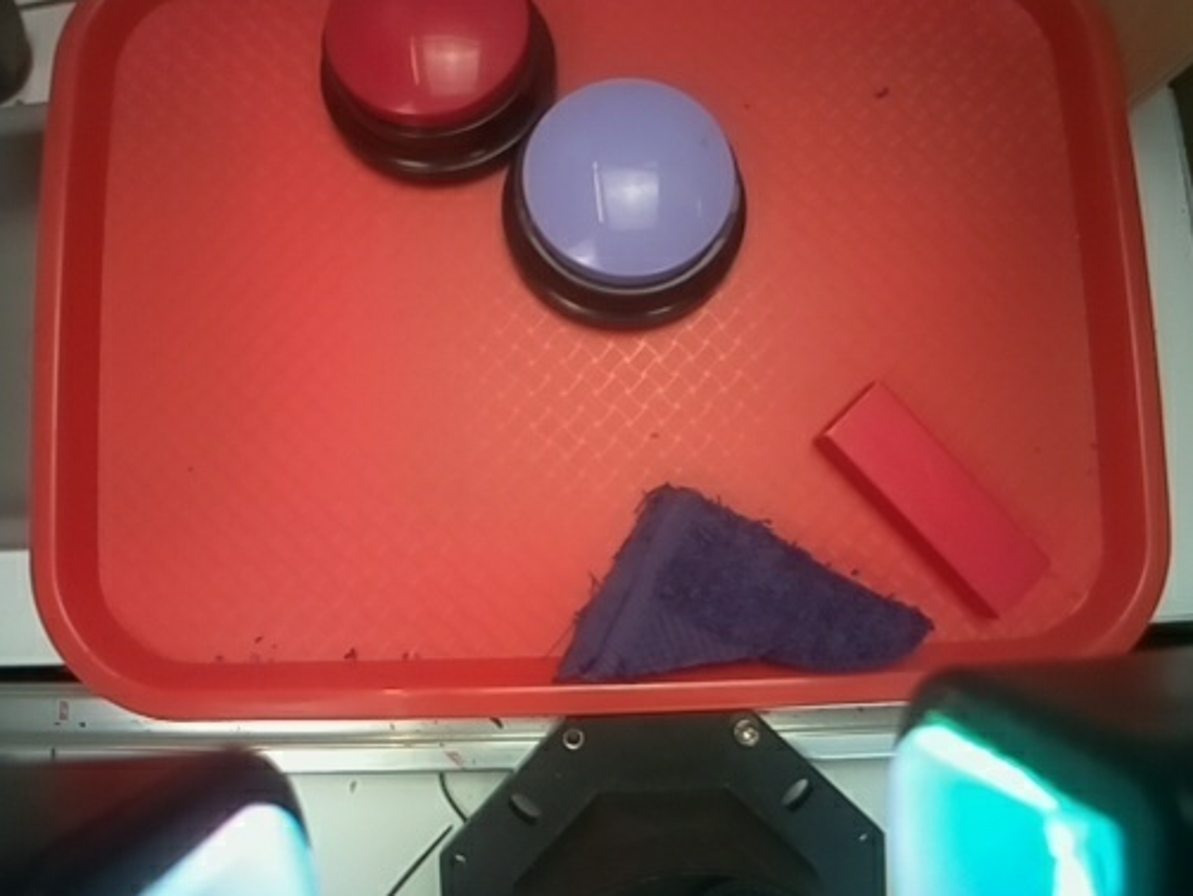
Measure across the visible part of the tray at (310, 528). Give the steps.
Physical span ≈ 41.4 cm
Edges: (39, 326), (1151, 326)
Apparent span = 1151 - 39 = 1112 px
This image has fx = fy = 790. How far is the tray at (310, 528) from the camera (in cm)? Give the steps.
Distance from the camera = focal length * physical span / apparent span = 790 * 41.4 / 1112 = 29.4 cm
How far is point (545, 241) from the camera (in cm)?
26.0
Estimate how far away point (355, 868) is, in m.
0.290
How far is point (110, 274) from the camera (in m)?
0.292
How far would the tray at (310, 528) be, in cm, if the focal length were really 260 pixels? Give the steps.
Distance from the camera = focal length * physical span / apparent span = 260 * 41.4 / 1112 = 9.7 cm
